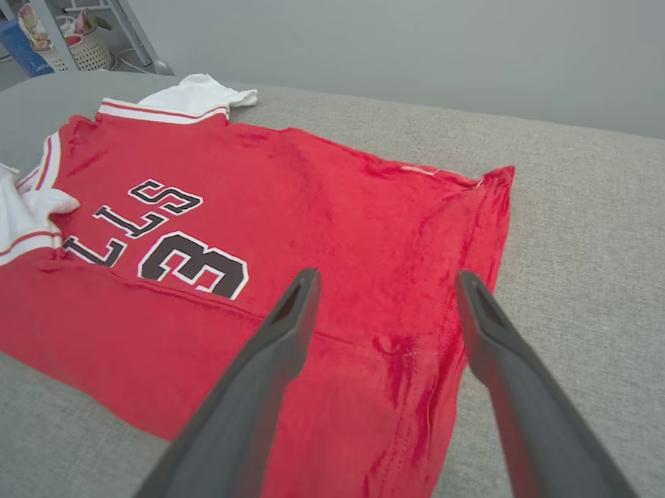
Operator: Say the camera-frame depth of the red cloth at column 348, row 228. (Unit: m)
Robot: 0.244 metres
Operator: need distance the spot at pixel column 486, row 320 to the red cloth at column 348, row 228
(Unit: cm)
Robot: 16.9 centimetres
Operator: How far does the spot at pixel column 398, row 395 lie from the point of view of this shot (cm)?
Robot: 17.5 centimetres
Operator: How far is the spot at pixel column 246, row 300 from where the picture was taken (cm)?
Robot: 22.5 centimetres
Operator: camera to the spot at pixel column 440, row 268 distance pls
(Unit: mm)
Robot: 214 millimetres
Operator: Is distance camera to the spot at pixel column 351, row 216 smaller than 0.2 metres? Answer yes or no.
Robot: no
